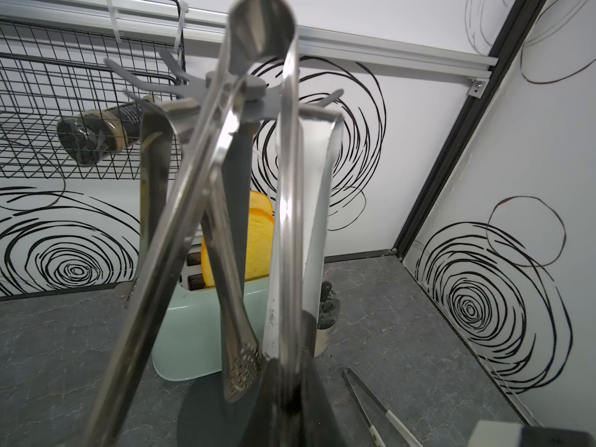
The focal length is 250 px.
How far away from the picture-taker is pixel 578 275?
1.288ft

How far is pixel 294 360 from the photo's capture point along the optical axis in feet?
0.270

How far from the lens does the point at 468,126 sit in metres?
0.519

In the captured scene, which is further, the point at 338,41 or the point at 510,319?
the point at 510,319

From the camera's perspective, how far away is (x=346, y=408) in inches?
15.25

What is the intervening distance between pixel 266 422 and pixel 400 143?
55.6 cm

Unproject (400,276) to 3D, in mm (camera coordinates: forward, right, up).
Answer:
(626, 251, -124)

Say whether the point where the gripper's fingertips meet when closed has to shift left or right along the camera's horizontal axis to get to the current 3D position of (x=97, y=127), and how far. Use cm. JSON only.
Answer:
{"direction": "left", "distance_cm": 18.0}

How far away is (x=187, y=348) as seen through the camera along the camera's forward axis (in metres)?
0.325

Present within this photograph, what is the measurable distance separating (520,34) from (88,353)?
86.2cm

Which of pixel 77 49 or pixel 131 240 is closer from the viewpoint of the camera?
pixel 77 49

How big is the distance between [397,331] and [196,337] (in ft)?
1.271

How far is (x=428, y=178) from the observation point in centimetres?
60.5

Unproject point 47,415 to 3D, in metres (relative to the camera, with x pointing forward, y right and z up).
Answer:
(0.320, -0.337, -0.242)

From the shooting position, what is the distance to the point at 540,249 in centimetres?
43.5

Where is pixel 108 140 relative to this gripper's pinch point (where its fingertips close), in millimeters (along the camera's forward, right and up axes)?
(135, -176, 124)

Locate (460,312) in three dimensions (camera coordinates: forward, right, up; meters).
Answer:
(0.580, 0.369, -0.190)

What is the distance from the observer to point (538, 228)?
1.428ft

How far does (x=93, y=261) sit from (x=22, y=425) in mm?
246

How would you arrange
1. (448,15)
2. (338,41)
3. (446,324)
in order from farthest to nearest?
1. (446,324)
2. (448,15)
3. (338,41)

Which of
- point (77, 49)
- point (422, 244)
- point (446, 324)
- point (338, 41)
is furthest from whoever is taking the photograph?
point (422, 244)

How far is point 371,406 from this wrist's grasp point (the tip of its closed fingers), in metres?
0.391

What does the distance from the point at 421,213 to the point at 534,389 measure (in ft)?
1.212

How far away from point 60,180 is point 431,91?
657 millimetres

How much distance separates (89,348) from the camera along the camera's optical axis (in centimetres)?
39.0

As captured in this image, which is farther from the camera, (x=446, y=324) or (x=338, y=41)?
(x=446, y=324)

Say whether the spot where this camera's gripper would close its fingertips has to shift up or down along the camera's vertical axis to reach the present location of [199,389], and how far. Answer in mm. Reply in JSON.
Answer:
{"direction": "down", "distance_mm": 183}
